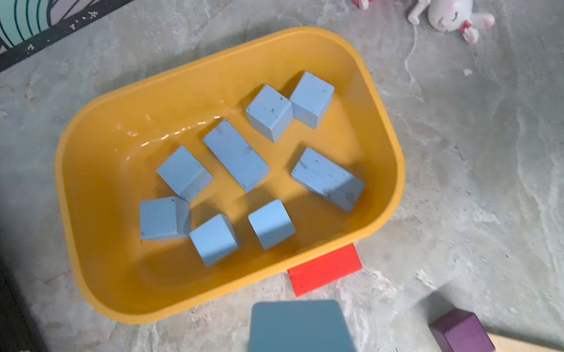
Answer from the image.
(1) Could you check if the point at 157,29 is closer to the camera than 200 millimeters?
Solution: no
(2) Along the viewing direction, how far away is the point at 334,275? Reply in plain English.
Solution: It's about 259 millimeters away.
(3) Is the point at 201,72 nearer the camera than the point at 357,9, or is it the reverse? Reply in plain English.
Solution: The point at 201,72, by the look of it.
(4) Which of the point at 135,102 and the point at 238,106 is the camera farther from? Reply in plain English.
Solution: The point at 238,106 lies farther out.
